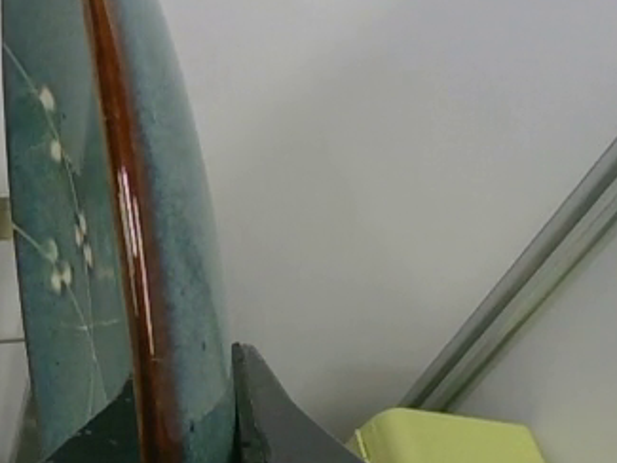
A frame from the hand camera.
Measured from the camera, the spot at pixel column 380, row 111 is 43 centimetres away.
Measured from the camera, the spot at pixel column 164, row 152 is 9 centimetres away.
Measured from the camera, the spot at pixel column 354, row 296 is 56 centimetres away.
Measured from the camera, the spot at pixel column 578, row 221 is 55 centimetres away.
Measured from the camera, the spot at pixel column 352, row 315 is 57 centimetres away.
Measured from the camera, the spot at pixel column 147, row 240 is 9 centimetres away.
